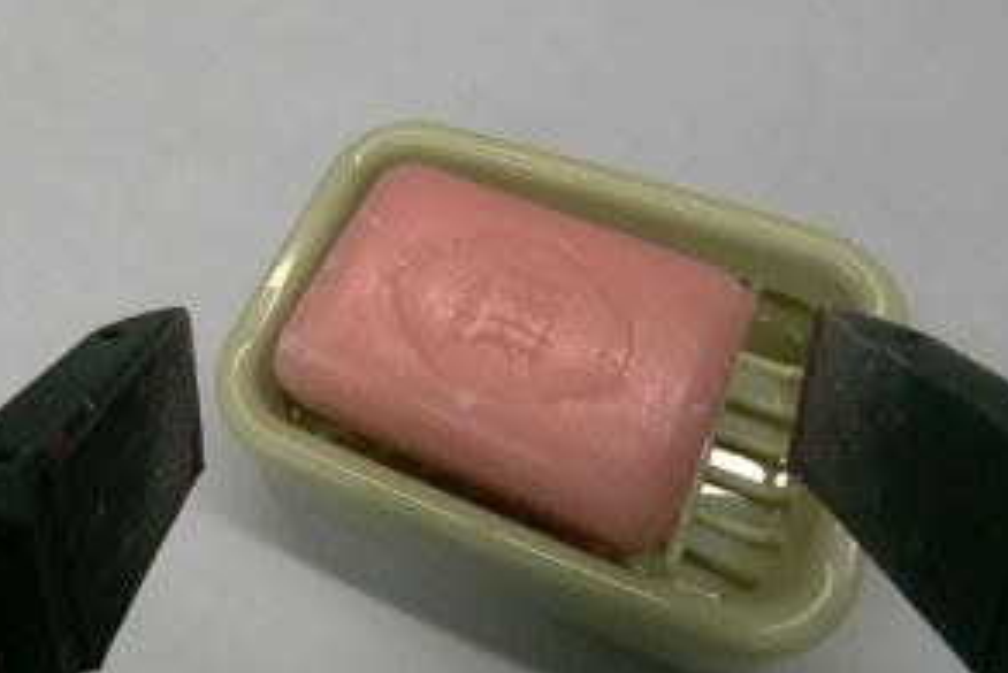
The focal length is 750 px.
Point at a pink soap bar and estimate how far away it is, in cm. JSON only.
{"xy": [516, 339], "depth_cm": 13.2}
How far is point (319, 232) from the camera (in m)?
0.162
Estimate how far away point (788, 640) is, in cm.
11.8
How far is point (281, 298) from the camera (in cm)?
15.5
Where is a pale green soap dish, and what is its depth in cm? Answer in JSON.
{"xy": [395, 491], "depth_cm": 13.4}
